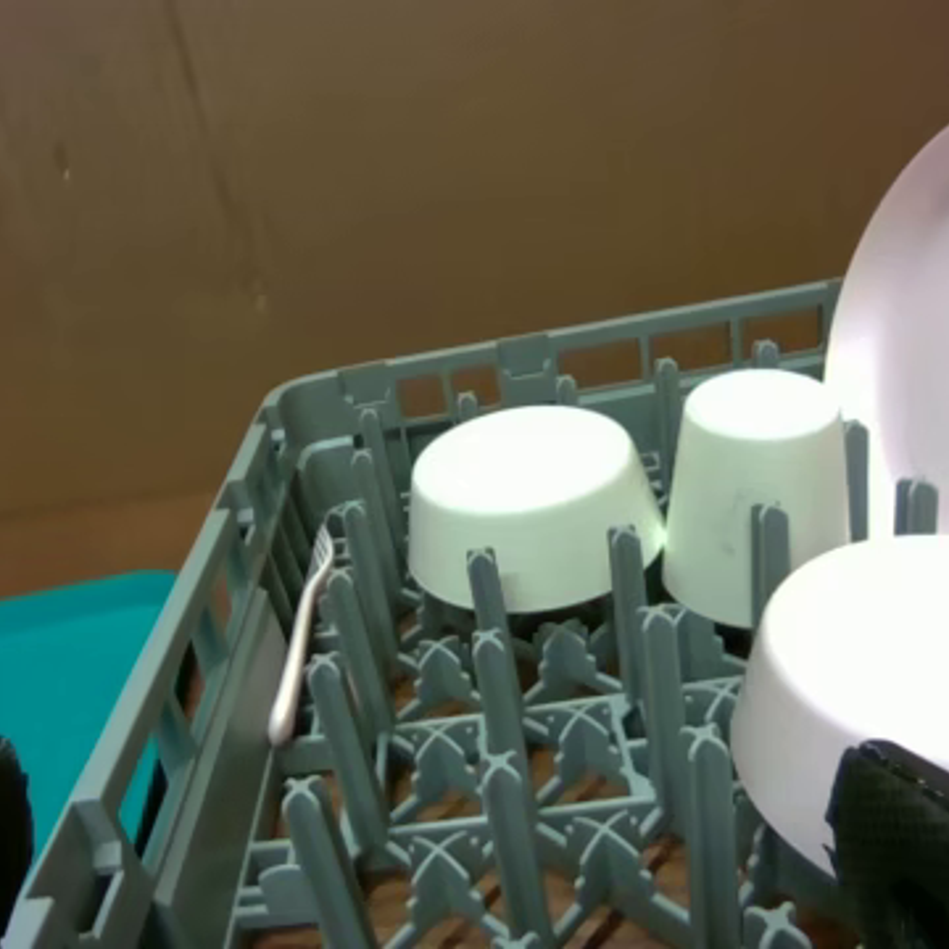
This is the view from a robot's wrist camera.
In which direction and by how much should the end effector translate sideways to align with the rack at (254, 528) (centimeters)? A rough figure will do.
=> 8 cm to the left
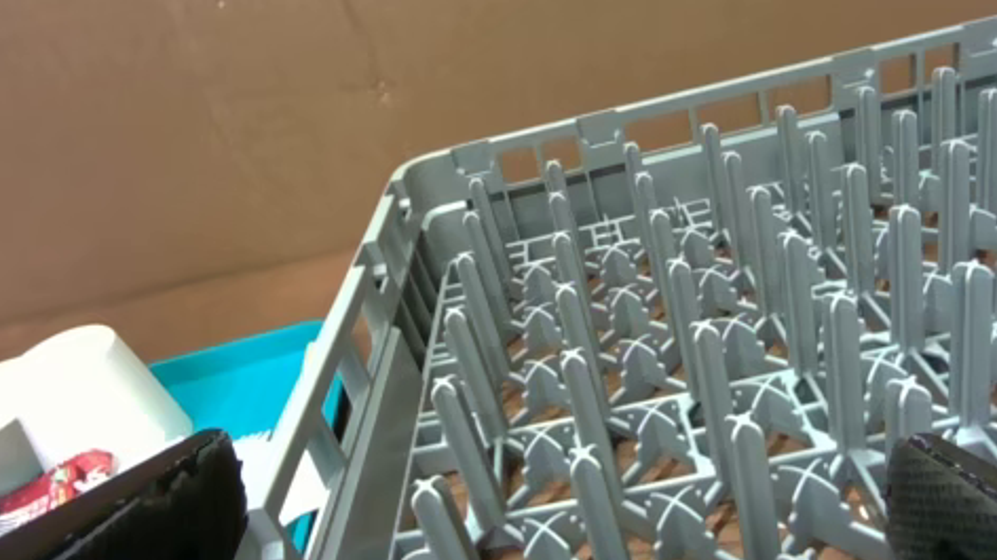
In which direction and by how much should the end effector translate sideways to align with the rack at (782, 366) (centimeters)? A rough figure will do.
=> 11 cm to the right
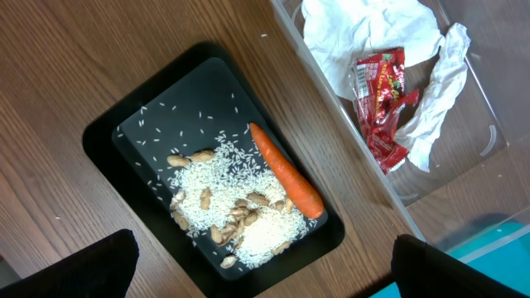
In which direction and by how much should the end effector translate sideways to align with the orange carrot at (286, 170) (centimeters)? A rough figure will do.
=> 2 cm to the right
